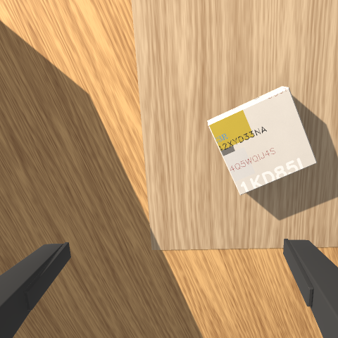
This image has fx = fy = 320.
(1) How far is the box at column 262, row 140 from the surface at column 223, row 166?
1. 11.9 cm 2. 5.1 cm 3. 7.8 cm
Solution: 2
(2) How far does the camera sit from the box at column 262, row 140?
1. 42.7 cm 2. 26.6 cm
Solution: 2
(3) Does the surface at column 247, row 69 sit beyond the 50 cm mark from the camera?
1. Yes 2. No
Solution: 2
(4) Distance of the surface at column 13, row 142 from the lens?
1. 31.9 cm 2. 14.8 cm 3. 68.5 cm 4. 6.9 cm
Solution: 1
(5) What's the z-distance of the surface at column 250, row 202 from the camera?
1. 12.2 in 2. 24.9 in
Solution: 1
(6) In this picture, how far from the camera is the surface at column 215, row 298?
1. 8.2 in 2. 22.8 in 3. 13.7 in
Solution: 3
